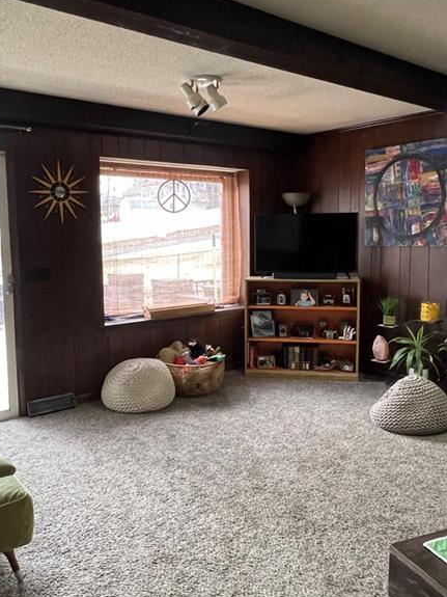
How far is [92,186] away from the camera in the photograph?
14.1ft

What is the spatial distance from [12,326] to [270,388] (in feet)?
7.35

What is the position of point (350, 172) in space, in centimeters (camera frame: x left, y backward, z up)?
(-122, -509, 122)

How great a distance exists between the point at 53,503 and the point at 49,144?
103 inches

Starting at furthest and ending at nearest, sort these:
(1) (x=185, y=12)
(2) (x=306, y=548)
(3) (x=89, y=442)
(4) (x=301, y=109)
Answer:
(4) (x=301, y=109) > (3) (x=89, y=442) > (2) (x=306, y=548) > (1) (x=185, y=12)

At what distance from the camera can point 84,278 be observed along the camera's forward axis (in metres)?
4.32

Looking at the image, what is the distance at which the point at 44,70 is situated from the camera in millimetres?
3133

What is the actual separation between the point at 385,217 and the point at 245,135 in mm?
1513

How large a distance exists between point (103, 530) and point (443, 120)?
392 cm

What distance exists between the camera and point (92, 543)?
2436 mm

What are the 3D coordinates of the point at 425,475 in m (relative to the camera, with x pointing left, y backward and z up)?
(-1.16, -3.05, -1.01)

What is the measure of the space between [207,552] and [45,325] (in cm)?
241

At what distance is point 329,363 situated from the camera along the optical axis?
5122 millimetres

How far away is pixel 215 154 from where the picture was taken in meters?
5.03

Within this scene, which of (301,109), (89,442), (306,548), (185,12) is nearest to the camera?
(185,12)

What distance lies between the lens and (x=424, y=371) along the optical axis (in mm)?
4152

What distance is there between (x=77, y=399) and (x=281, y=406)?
66.0 inches

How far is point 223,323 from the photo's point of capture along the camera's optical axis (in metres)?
5.27

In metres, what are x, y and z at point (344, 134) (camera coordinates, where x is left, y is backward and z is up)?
(-1.18, -5.09, 1.59)

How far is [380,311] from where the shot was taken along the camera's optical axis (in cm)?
499

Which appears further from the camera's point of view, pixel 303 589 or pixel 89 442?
pixel 89 442

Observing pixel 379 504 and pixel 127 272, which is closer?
pixel 379 504

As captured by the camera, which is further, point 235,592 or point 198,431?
point 198,431
